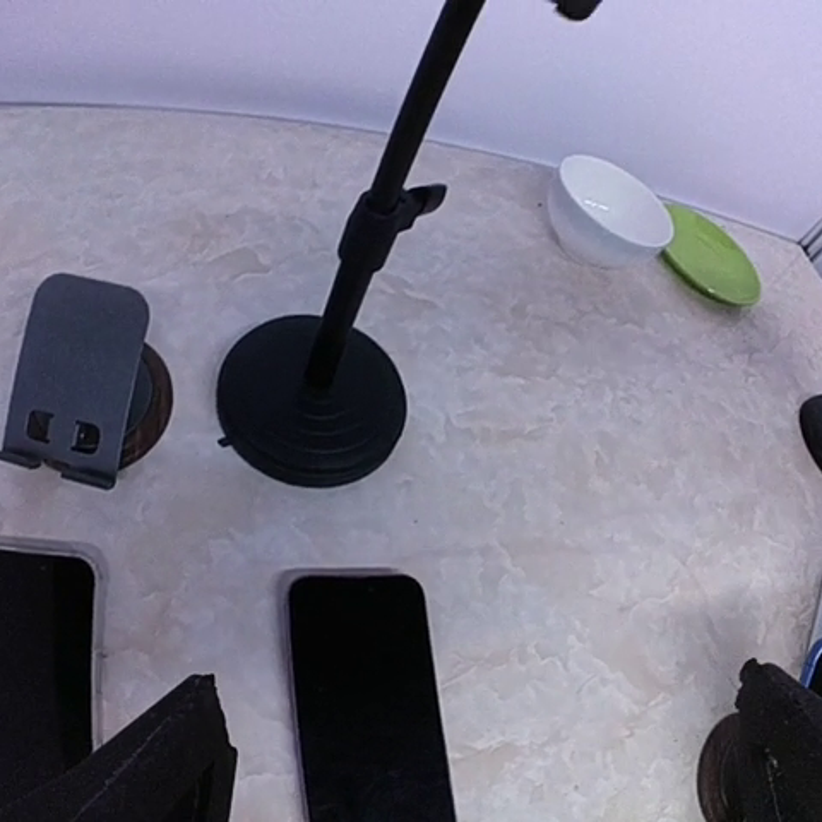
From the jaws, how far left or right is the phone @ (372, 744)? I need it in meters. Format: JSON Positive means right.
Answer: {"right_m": -0.048}
